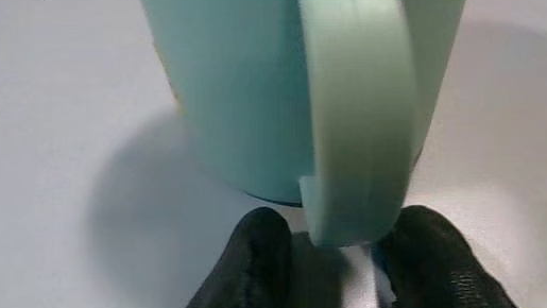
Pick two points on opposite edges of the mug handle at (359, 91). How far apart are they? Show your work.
Physical span ≈ 1.3 cm
Edge pixels: (309, 94), (414, 89)
Apparent span = √((414 - 309)² + (94 - 89)²) = 105 px
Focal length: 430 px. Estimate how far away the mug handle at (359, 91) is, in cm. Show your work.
Distance from the camera = focal length × physical span / apparent span = 430 × 1.3 / 105 = 5.3 cm
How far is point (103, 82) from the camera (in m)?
0.152
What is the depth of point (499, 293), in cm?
6.9
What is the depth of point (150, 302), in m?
0.102
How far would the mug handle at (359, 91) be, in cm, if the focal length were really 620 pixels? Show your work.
Distance from the camera = focal length × physical span / apparent span = 620 × 1.3 / 105 = 7.7 cm
